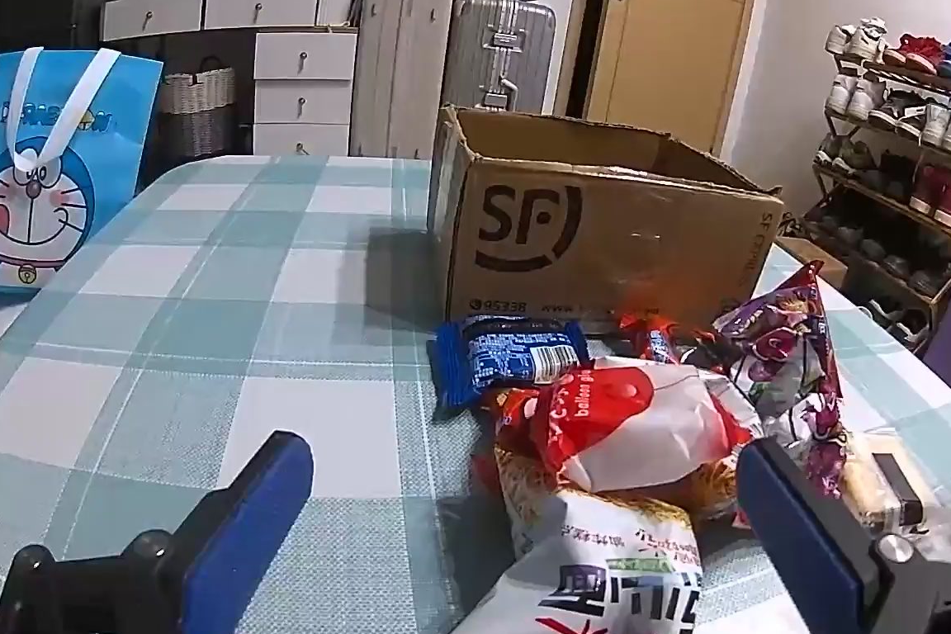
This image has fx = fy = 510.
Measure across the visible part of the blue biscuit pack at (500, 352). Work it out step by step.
Physical size ~ 10.1 cm
Edge pixels: (433, 374), (579, 327)
Apparent size = sqrt((579 - 433)**2 + (374 - 327)**2) = 153 px
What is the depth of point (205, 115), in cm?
177.3
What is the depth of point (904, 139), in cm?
155.7
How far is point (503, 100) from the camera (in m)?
2.034
